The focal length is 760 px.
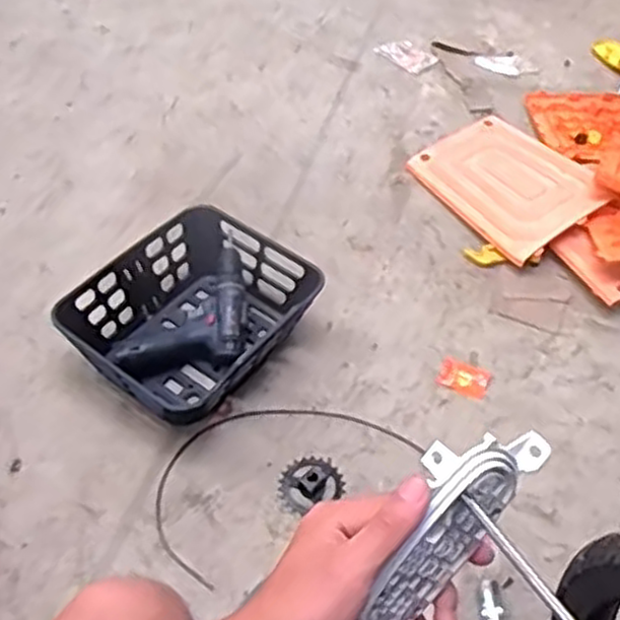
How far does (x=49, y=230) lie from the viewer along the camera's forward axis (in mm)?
1322

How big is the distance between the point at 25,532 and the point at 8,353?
0.31 meters

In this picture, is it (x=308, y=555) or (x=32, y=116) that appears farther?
(x=32, y=116)

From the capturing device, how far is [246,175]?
1.46 metres

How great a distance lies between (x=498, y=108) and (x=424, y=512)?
54.83 inches

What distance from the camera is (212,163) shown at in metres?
1.46

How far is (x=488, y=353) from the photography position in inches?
47.21

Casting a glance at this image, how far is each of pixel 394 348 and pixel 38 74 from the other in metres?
1.00

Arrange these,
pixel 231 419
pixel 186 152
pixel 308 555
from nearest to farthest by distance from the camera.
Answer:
pixel 308 555, pixel 231 419, pixel 186 152

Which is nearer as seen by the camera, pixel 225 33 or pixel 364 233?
pixel 364 233

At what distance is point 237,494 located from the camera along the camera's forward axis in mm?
1011

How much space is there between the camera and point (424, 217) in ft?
4.60

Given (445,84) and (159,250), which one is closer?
(159,250)

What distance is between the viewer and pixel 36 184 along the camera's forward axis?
1380mm

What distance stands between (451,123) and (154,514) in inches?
40.73

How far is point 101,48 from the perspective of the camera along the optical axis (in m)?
1.69

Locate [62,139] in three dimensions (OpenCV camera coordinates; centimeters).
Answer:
(-47.2, -32.6, 146.9)

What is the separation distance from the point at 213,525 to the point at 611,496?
543 mm

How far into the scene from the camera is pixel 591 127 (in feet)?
5.15

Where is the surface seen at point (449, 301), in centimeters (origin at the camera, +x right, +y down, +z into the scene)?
(23.2, -1.4, 126.3)

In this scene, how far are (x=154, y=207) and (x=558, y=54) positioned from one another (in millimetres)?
1060

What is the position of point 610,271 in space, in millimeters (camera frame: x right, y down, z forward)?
(498, -64, 1248)

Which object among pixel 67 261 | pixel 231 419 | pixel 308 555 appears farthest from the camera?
pixel 67 261
